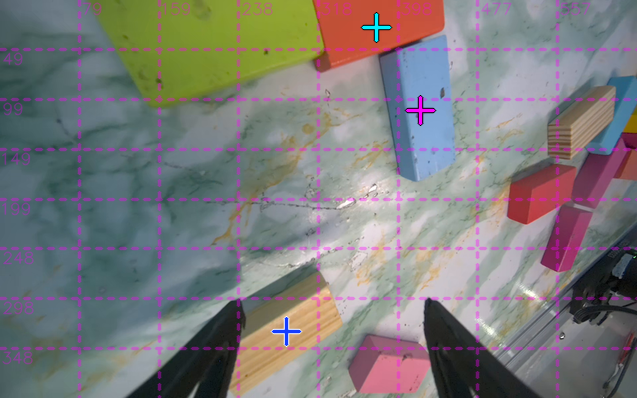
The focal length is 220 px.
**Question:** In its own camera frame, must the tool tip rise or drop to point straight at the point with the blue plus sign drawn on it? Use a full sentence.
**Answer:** Aiming the end effector at the point with the blue plus sign drawn on it requires, in the camera image, a move down.

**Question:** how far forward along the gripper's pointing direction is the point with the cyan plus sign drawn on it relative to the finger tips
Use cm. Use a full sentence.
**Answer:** Along the tool axis, the point with the cyan plus sign drawn on it sits beyond the tool tip by 4.2 cm.

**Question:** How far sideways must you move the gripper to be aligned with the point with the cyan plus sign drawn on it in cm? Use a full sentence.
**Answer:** The off-center distance of the point with the cyan plus sign drawn on it from the gripper centerline is 1.8 cm to the right.

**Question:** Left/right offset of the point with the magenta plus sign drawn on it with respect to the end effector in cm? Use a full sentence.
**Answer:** The left-right offset of the point with the magenta plus sign drawn on it with respect to the end effector is 4.4 cm to the right.

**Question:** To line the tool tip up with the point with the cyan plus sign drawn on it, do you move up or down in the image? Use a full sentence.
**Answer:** In this camera frame, the fingers aim at the point with the cyan plus sign drawn on it once they move up.

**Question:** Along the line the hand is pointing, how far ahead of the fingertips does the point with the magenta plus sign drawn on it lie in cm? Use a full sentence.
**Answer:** The axial distance from the jaws to the point with the magenta plus sign drawn on it is 4.8 cm.

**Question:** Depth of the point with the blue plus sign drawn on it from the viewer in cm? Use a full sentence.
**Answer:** The image puts the point with the blue plus sign drawn on it at a depth of 11.0 cm.

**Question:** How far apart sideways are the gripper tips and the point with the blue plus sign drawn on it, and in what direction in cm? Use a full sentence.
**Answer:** Lining my fingers up with the point with the blue plus sign drawn on it takes a sideways move of 2.1 cm to the left.

